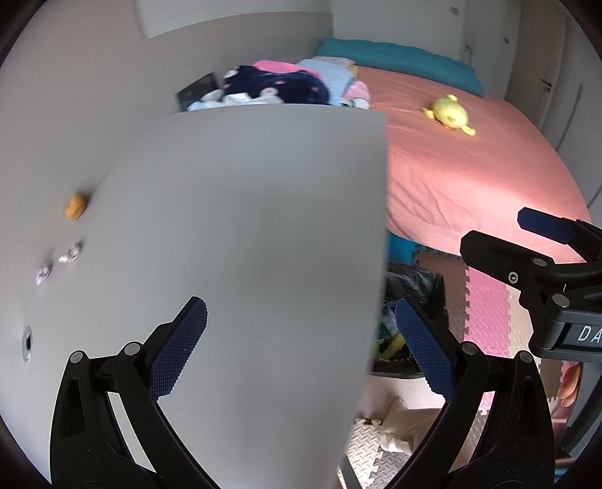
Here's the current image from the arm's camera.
Question: What distance separates the surface at (408, 117) from the camera? Answer in inches.
Answer: ~29.1 inches

Question: Which is closer to the camera if you compare the surface at (437, 342) and the surface at (228, 152)?
Answer: the surface at (437, 342)

Question: The surface at (255, 278) to the surface at (437, 342), how far? Answer in inches.
Answer: ~5.3 inches

Question: From the viewpoint of this shot, is the surface at (137, 307) under 9.5 inches away? Reply YES or NO.
Answer: YES

Question: What depth would a depth sensor at the camera report for the surface at (234, 277)? Answer in inches.
Answer: ~6.9 inches

Question: What's the distance to the surface at (289, 72) from the camera position? Answer in inches.
Answer: ~18.6 inches

Question: Could you estimate how far the surface at (255, 278) is from the camera? Answer in inches.
Answer: ~6.8 inches

